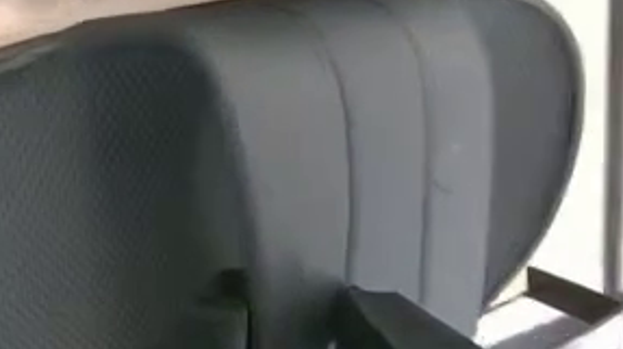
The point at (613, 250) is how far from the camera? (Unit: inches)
Depth: 75.3 inches.

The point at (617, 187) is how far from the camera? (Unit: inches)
Depth: 73.8 inches.

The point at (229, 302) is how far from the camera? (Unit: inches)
Depth: 3.6 inches.

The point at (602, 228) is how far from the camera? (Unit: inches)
Depth: 73.7 inches.

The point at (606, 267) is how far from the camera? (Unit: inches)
Depth: 75.2 inches.

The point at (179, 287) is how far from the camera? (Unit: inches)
Depth: 5.0 inches.

